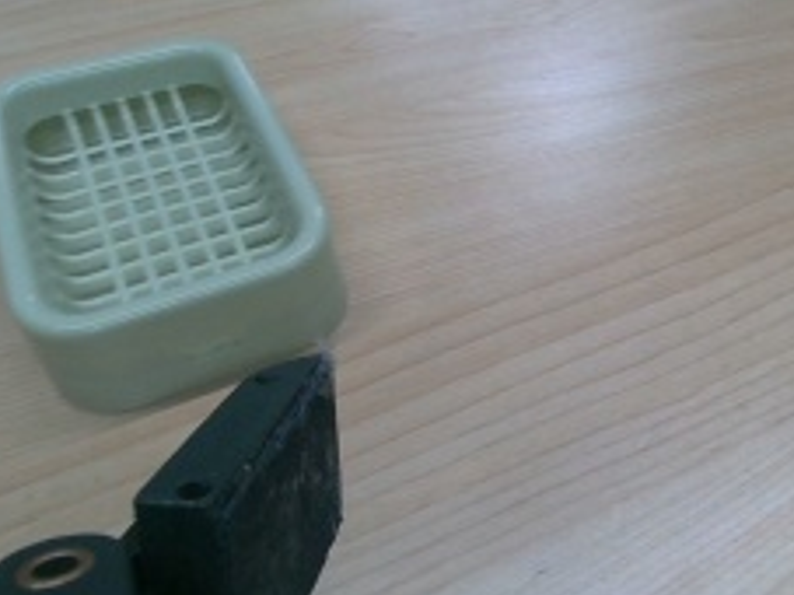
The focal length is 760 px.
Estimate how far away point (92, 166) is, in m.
0.24
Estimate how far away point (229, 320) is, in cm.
20.5
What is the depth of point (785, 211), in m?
0.27
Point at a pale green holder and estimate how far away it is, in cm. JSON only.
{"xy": [159, 211], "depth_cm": 23.2}
